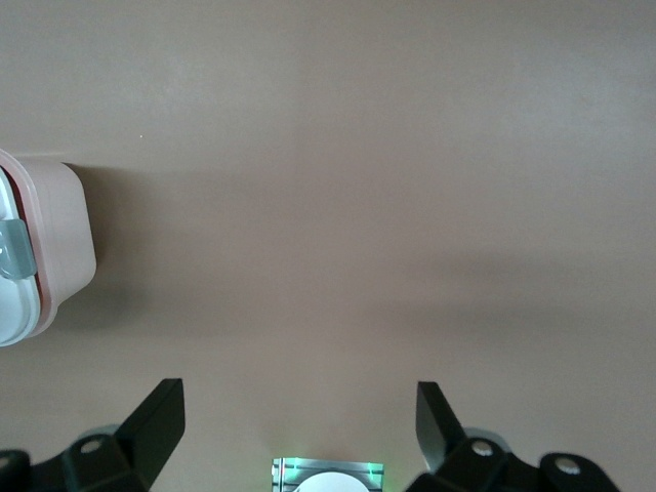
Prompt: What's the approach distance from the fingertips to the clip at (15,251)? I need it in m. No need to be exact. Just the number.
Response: 0.27

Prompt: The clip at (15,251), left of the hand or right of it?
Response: left

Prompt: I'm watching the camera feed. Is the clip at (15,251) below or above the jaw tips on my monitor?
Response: above

